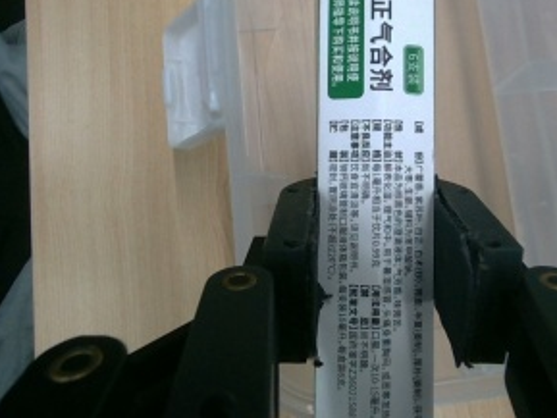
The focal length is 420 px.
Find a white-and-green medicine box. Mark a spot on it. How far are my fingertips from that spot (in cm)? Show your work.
Where the fingertips would meet: at (369, 210), depth ≈ 11.2 cm
White-and-green medicine box: at (372, 149), depth ≈ 9.7 cm
Ahead = object depth − fingertip depth = 9.7 − 11.2 = -1.5 cm
Right of the fingertips ≈ 0.0 cm
Down from the fingertips ≈ -1.5 cm
Straight-line distance = √(ahead² + right² + down²) = √((-1.5)² + 0.0² + (-1.5)²) = 2.1 cm
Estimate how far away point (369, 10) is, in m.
0.099
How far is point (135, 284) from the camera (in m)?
0.257
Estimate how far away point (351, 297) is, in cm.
9.5
